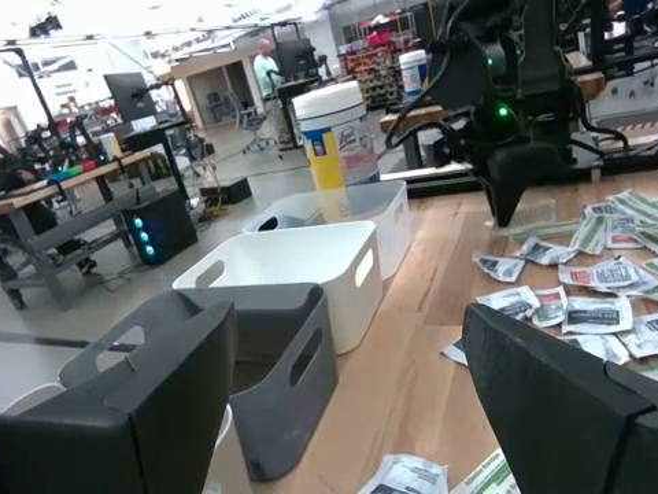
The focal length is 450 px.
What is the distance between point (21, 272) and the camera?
10.899ft

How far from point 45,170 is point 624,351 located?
3714 millimetres

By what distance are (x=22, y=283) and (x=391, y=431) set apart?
365.7 cm

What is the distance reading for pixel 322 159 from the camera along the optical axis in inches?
26.94

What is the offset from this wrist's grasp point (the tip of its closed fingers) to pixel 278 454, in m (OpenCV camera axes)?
(-0.041, 0.120, 0.186)

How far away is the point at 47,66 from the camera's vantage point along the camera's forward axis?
4640 mm

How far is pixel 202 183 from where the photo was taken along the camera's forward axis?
487.6 cm

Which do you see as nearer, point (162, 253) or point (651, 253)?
point (651, 253)

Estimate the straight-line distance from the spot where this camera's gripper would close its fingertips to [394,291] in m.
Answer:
0.400

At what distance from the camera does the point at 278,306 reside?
397 mm

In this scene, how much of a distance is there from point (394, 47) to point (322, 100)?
509.5 cm

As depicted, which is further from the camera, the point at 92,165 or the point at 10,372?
the point at 92,165

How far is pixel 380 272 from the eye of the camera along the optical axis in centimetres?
48.4

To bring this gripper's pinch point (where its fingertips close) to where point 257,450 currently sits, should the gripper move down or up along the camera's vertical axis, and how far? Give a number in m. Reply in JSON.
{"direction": "down", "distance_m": 0.113}

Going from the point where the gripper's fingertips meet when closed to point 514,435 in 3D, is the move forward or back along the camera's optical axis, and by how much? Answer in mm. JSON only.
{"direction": "back", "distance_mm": 24}

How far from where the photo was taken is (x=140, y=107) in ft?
11.495

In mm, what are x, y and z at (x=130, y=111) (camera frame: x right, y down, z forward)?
(-1573, -1070, 3475)

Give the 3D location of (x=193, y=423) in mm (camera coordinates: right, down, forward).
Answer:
(-23, 30, 76)

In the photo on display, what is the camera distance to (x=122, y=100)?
3.451 meters

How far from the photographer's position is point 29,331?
2893 mm

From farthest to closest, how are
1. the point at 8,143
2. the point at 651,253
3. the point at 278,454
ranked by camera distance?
the point at 8,143
the point at 651,253
the point at 278,454

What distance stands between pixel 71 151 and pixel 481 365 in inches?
153.13

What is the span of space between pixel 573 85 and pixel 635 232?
0.244 metres

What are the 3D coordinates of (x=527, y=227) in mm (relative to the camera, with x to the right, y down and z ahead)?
(251, -25, 567)

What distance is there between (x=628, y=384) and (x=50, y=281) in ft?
11.753

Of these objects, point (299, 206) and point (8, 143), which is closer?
point (299, 206)

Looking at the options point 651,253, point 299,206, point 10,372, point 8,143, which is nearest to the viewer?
point 651,253
